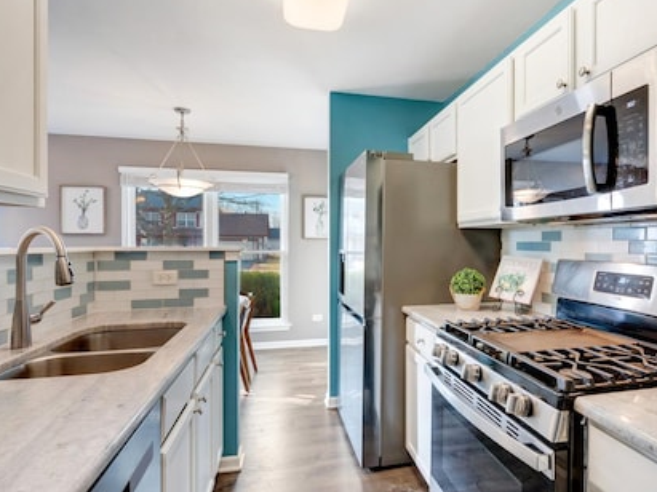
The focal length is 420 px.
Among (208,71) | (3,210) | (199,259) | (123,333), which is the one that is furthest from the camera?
(3,210)

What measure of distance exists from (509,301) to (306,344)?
11.0 feet

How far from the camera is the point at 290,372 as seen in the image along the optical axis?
4.13m

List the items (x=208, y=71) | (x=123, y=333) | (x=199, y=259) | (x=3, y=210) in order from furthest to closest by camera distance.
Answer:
(x=3, y=210), (x=208, y=71), (x=199, y=259), (x=123, y=333)

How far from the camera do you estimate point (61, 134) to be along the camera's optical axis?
502 cm

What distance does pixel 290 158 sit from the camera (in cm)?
517

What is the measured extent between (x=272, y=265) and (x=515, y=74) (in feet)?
12.8

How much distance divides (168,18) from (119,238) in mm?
3372

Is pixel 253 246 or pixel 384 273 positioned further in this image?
pixel 253 246

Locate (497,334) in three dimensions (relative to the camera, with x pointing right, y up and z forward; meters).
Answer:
(0.66, -0.34, 1.53)

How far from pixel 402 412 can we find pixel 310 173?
3458mm

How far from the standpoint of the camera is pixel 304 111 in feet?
12.3

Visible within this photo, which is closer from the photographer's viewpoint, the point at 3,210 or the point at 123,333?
the point at 123,333

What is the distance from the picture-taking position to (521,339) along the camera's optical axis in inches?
57.1

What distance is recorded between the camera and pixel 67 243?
511 centimetres

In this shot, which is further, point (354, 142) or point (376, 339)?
point (354, 142)

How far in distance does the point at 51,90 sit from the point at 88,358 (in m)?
2.82

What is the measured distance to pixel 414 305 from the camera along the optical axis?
227 cm

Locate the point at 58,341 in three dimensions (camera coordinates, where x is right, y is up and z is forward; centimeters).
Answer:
(-99, -36, 173)

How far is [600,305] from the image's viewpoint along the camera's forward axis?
59.3 inches

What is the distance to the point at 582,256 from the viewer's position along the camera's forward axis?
1720mm

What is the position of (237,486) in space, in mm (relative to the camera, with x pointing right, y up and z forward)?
(-449, -1244, 2250)

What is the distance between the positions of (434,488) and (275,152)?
4.24 metres
